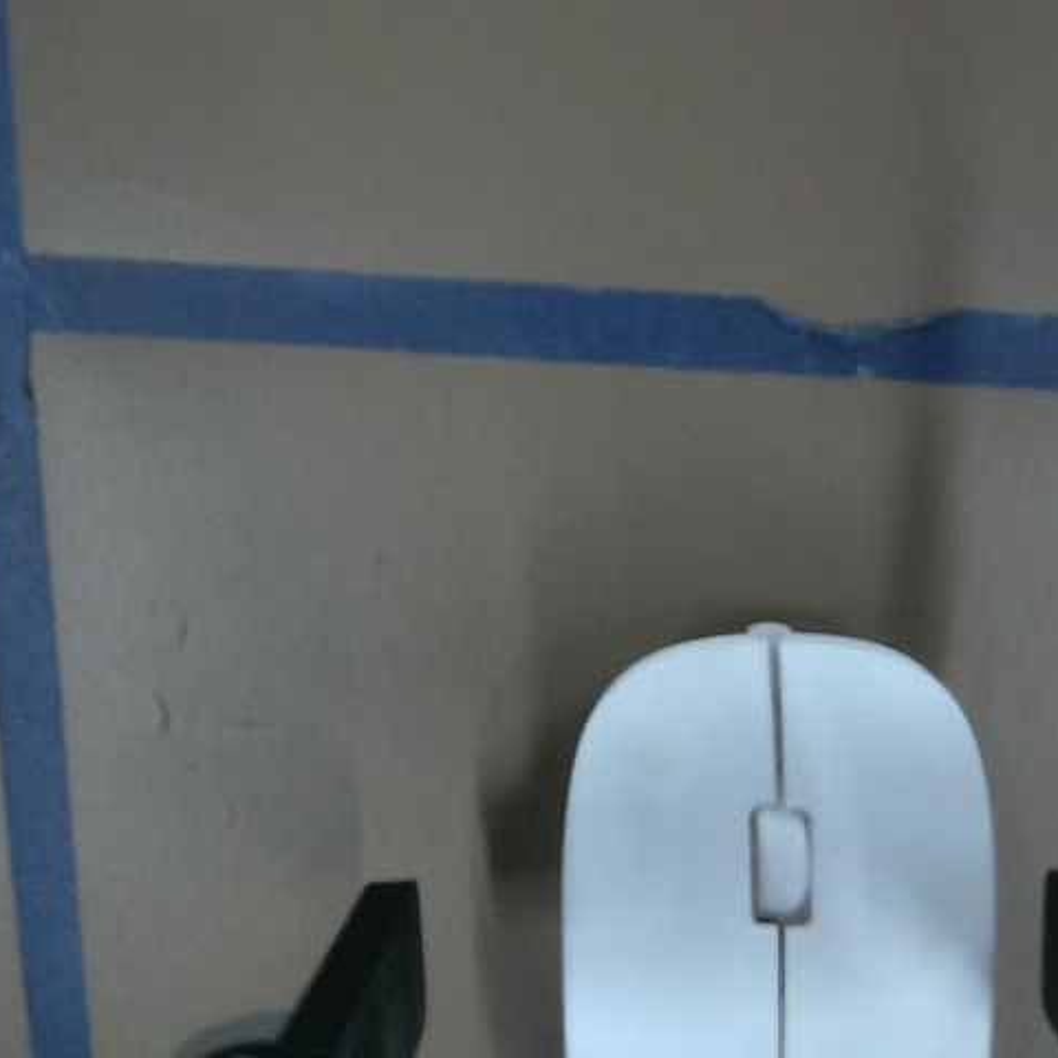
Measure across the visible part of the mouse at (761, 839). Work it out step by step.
Actual size ≈ 5.5 cm
Edge pixels: (565, 839), (992, 839)
Apparent size = 992 − 565 = 427 px
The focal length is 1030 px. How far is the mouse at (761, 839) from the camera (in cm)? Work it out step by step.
Distance = focal length × actual size ÷ apparent size = 1030 × 5.5 ÷ 427 = 13.3 cm
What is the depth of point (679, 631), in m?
0.147
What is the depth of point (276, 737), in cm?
15.1
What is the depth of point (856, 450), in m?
0.140
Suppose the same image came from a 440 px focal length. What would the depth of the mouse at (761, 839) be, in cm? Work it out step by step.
Distance = focal length × actual size ÷ apparent size = 440 × 5.5 ÷ 427 = 5.7 cm
